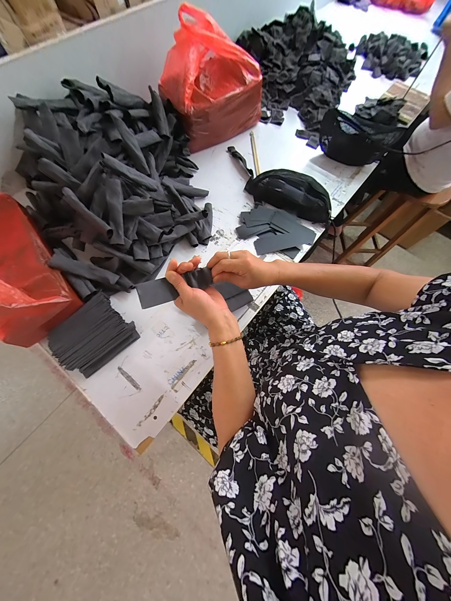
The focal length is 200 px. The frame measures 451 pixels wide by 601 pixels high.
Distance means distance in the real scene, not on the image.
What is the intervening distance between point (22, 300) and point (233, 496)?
51.7 cm

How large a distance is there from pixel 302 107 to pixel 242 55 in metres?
0.374

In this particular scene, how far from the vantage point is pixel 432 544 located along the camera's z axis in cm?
11.6

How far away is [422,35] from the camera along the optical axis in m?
1.191

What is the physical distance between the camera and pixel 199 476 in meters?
1.057

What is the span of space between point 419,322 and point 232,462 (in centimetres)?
28.5

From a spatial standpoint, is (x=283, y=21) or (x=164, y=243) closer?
(x=164, y=243)

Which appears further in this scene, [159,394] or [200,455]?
[200,455]

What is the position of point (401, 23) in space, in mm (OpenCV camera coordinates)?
(896, -1408, 1011)

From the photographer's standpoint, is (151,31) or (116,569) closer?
(151,31)

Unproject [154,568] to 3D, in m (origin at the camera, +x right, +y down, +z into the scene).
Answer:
(-0.328, 1.243, 0.923)

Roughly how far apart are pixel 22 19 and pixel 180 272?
91.74 inches

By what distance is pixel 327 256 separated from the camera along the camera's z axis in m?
1.597

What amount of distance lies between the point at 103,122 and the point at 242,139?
0.492m

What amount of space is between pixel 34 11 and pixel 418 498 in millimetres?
2660

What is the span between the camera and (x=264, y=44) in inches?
34.81

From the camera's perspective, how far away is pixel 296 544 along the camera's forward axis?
161mm

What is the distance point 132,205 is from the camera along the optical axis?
501 mm

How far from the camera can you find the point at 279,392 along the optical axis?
0.887 feet

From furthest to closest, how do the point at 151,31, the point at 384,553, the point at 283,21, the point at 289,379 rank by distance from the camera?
the point at 283,21, the point at 151,31, the point at 289,379, the point at 384,553

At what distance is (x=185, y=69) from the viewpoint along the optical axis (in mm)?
600

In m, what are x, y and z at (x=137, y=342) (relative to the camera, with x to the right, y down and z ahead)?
(-0.227, 0.109, 0.515)

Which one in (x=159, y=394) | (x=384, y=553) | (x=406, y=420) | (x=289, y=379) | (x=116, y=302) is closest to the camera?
(x=384, y=553)
